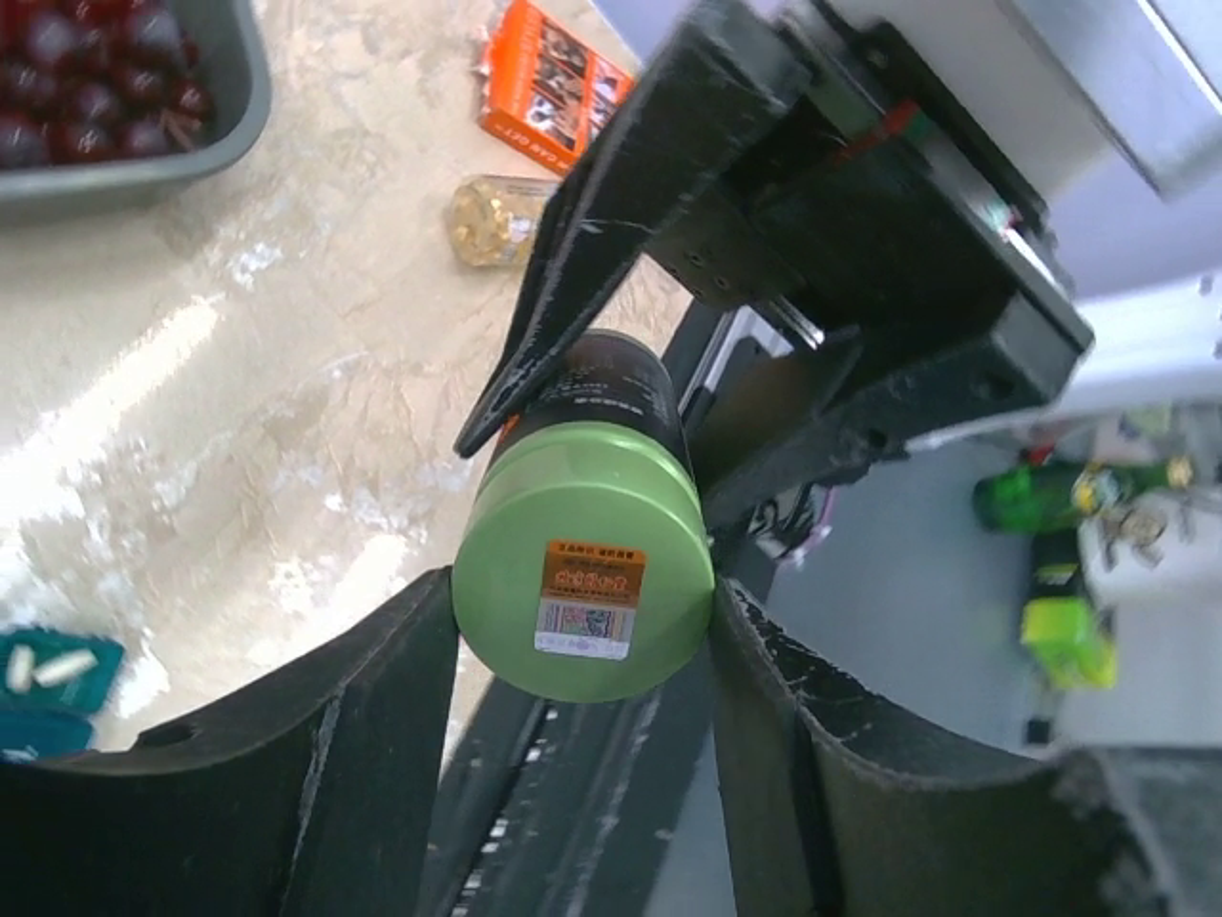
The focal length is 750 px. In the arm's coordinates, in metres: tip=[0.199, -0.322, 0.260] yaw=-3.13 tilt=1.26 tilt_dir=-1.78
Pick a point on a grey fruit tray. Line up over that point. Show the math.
Grey fruit tray: pixel (128, 186)
Spot straight below the gripper: (582, 587)
Gap right in the image ≈ -0.100 m
Gap up in the image ≈ 0.171 m
Image right, in the arm's axes = (cos(yaw), sin(yaw)) = (cos(-3.13), sin(-3.13)) = (-1.000, -0.012)
Image up, in the arm's axes = (-sin(yaw), cos(yaw)) = (0.012, -1.000)
Move = gap right * image right + gap up * image up = -0.100 * (-1.000, -0.012) + 0.171 * (0.012, -1.000) = (0.102, -0.170) m
New position = tip + move = (0.199, -0.322) + (0.102, -0.170) = (0.301, -0.492) m
Length of the move = sqrt(0.102^2 + (-0.170)^2) = 0.198 m
Lined up before moving (within 0.02 m)? 0.198 >= 0.02, so no
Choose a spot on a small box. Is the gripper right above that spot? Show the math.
Small box: pixel (554, 94)
Spot straight below the gripper: (582, 587)
Gap right in the image ≈ 0.106 m (as if seen from straight overhead; perspective puts the point's pixel left of the landing spot)
Gap up in the image ≈ 0.375 m
Image right, in the arm's axes = (cos(yaw), sin(yaw)) = (cos(-3.13), sin(-3.13)) = (-1.000, -0.012)
Image up, in the arm's axes = (-sin(yaw), cos(yaw)) = (0.012, -1.000)
Move = gap right * image right + gap up * image up = 0.106 * (-1.000, -0.012) + 0.375 * (0.012, -1.000) = (-0.101, -0.376) m
New position = tip + move = (0.199, -0.322) + (-0.101, -0.376) = (0.098, -0.698) m
Length of the move = sqrt((-0.101)^2 + (-0.376)^2) = 0.389 m
Lined up (within 0.02 m)? 0.389 >= 0.02, so no
